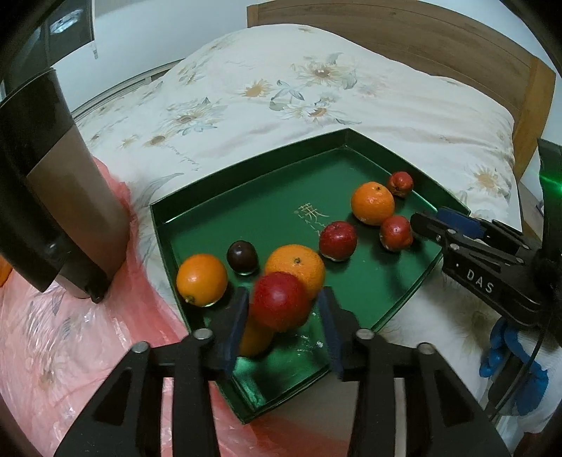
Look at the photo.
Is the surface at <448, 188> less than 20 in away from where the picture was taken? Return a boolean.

True

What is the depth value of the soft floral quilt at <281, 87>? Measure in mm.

445 mm.

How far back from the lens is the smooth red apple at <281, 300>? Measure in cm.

10 cm.

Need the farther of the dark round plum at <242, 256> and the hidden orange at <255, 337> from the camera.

The dark round plum.

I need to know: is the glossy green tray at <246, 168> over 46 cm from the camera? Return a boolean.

False

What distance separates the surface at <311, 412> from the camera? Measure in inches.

4 in.

